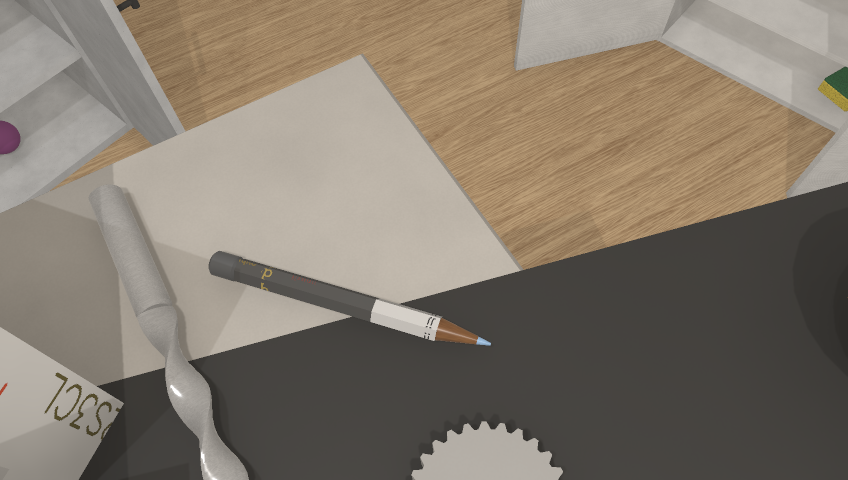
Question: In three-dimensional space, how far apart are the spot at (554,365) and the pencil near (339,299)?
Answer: Approx. 7.4 cm

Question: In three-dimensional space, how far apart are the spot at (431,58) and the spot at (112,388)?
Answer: Approx. 130.8 cm

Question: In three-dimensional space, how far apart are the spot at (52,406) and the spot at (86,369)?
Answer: Approx. 4.1 cm

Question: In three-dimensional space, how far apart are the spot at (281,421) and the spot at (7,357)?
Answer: Approx. 8.0 cm

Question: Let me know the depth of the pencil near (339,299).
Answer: Approx. 21.8 cm

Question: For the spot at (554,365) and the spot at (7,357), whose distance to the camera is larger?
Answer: The spot at (554,365)

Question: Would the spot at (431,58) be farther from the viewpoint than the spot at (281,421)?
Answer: Yes

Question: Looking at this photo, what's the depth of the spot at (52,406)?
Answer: Approx. 17.8 cm

